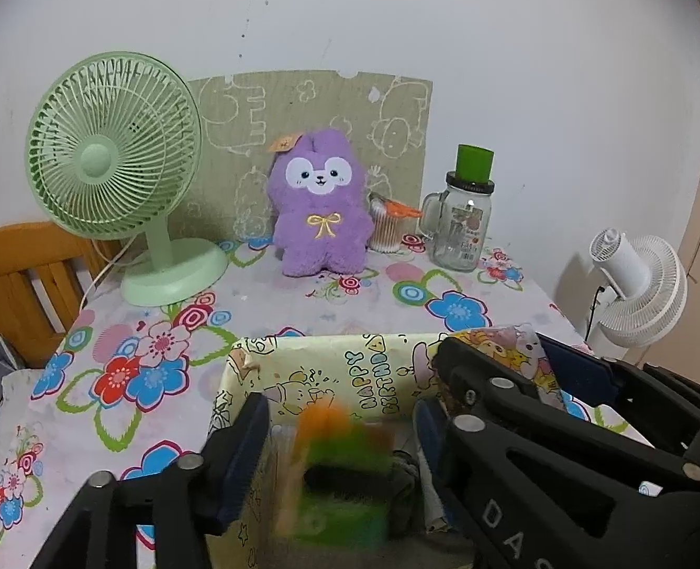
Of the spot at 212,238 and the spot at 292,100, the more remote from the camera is the spot at 212,238.
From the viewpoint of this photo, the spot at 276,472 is 20.2 centimetres away.
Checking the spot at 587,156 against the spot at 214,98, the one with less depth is the spot at 214,98.
